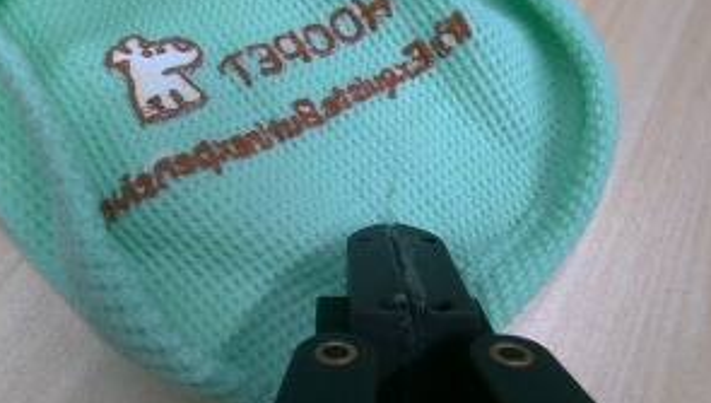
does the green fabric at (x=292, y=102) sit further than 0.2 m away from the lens no
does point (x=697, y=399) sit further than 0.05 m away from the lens yes
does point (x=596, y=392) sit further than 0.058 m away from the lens yes
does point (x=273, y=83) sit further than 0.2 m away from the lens no
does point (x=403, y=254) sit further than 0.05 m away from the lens yes
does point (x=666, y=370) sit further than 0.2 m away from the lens no
